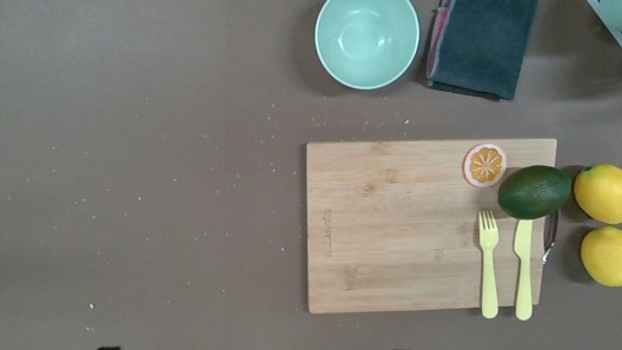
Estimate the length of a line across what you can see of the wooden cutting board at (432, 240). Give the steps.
Actual size ≈ 23.4 cm
Edges: (431, 141), (434, 307)
Apparent size = √((434 − 431)² + (307 − 141)²) = 166 px
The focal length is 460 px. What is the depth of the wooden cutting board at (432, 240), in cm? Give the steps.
Distance from the camera = focal length × actual size ÷ apparent size = 460 × 23.4 ÷ 166 = 64.8 cm
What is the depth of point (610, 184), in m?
0.568
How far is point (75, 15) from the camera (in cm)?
55.6
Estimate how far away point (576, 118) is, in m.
0.600
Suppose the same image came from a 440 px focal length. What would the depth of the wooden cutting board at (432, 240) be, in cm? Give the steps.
Distance from the camera = focal length × actual size ÷ apparent size = 440 × 23.4 ÷ 166 = 62.0 cm
